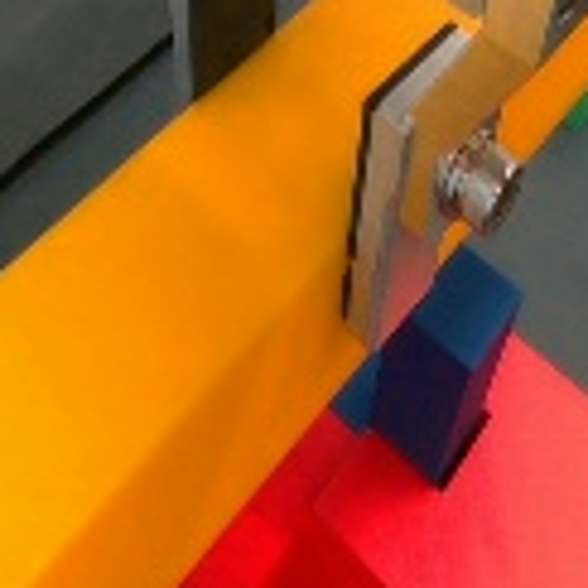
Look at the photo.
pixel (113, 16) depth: 0.428 meters.
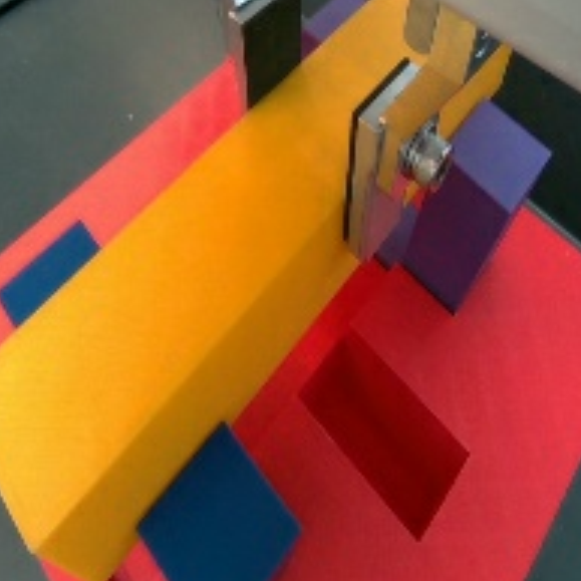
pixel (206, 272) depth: 0.114 meters.
